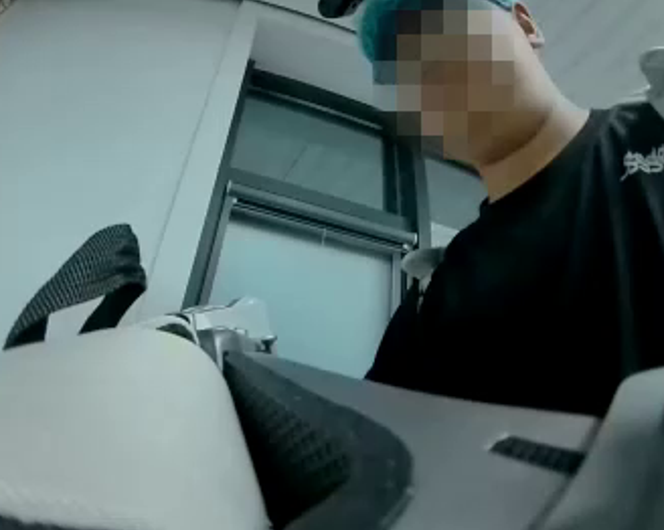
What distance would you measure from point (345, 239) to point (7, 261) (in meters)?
1.20

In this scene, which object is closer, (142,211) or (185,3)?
(142,211)

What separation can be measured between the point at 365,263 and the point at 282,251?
0.38m

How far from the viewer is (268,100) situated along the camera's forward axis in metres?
1.49

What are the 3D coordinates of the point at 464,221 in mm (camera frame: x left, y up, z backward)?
(-774, 229, -1842)

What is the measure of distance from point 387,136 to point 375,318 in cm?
110.3

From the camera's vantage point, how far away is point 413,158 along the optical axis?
1618 mm

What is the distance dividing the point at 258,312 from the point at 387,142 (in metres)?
1.80

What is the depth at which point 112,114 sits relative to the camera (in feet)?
2.27

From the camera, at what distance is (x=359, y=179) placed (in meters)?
1.65

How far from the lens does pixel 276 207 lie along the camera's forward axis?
1161 mm

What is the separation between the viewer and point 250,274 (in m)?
1.11

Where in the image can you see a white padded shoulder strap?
(71, 460)

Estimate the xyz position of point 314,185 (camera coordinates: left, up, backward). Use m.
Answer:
(0.073, 0.391, -1.503)

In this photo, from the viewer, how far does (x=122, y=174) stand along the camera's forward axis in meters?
0.68

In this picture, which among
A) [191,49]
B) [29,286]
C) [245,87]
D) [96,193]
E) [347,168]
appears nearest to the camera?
[29,286]

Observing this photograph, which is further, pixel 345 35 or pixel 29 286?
pixel 345 35

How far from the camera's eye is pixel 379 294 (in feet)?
4.54
